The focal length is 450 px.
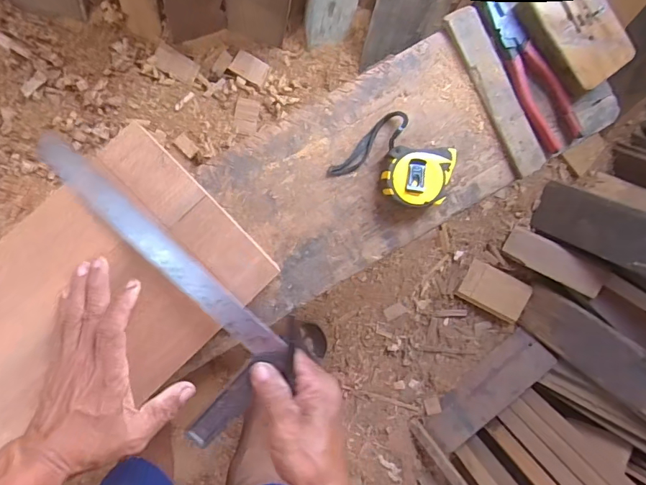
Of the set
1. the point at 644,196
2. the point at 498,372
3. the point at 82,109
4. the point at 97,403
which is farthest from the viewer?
the point at 498,372

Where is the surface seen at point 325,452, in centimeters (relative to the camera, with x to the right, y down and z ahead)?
(0.2, 17.1, 36.5)

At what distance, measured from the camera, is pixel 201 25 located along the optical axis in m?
0.856

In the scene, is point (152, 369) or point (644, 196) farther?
point (644, 196)

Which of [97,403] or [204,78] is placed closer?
[97,403]

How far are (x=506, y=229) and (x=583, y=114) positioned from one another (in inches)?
23.22

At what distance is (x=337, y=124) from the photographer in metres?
0.475

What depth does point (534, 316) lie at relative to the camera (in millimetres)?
1091

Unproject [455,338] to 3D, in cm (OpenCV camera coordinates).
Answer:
(33.7, 24.4, 113.8)

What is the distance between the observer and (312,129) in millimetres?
475

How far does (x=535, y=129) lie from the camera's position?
0.497 metres

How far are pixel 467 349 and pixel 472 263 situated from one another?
0.232 m

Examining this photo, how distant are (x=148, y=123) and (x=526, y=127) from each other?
0.674 meters

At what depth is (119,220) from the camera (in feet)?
1.335

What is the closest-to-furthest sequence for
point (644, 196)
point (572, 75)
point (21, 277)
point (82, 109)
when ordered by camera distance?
point (21, 277), point (572, 75), point (82, 109), point (644, 196)

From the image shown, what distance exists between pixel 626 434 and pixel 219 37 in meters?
1.224

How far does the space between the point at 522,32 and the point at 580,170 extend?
0.684 m

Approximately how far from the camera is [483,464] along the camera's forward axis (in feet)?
3.568

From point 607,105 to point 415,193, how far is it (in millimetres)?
253

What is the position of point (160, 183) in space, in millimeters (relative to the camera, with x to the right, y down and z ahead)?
(-155, -57, 423)

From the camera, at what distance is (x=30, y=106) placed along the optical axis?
2.625 feet

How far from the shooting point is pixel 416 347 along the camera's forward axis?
3.734 feet

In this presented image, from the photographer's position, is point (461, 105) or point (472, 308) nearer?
point (461, 105)
